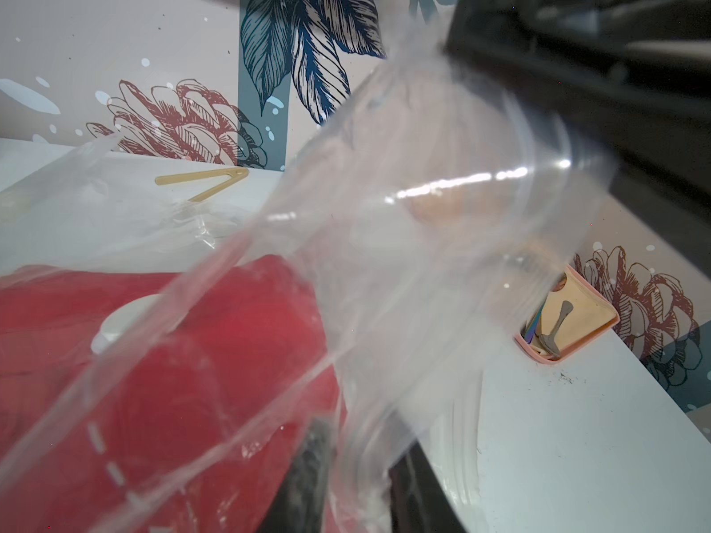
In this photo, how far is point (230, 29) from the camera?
44.1cm

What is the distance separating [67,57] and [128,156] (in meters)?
0.131

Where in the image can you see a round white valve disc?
(125,318)

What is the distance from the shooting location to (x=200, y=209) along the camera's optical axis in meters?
0.439

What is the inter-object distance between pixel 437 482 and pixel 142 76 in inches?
23.61

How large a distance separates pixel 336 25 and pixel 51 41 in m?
0.395

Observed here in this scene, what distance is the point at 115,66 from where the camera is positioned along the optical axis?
43.2 centimetres

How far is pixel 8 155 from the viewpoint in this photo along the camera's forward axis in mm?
404

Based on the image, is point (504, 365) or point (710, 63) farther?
point (504, 365)

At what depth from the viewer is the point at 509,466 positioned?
321 millimetres

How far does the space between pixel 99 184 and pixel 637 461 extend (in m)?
0.779

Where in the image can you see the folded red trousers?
[161, 369]

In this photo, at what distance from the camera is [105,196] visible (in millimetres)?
405

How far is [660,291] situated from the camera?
517 millimetres

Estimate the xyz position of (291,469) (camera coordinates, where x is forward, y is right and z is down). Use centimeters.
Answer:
(7.3, -1.5, 4.6)

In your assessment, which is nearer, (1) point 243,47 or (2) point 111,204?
(2) point 111,204

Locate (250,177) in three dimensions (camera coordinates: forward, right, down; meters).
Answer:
(0.526, -0.185, -0.148)

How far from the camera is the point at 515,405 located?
0.372 m

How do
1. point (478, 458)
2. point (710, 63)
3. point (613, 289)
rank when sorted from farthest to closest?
point (613, 289) > point (478, 458) > point (710, 63)
